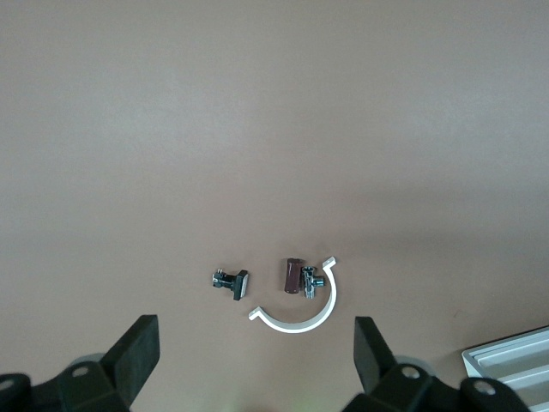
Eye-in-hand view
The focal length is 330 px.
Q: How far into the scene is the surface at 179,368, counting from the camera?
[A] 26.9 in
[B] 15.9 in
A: A
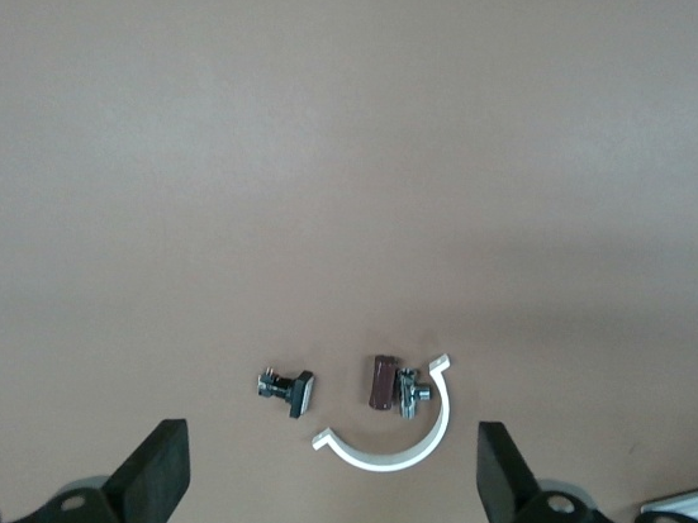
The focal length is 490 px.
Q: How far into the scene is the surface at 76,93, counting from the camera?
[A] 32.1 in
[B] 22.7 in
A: B
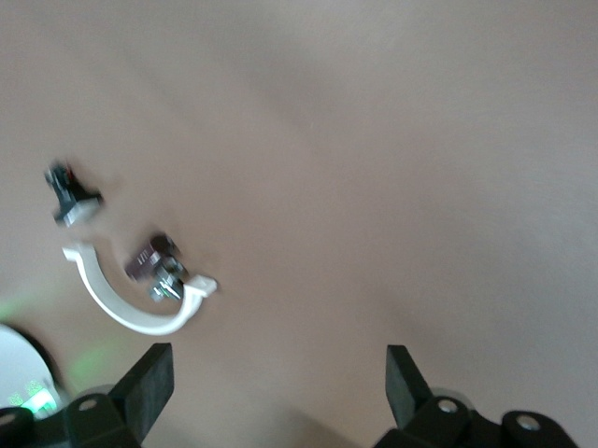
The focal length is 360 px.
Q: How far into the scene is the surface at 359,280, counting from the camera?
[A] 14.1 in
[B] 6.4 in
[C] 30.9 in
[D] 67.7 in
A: A
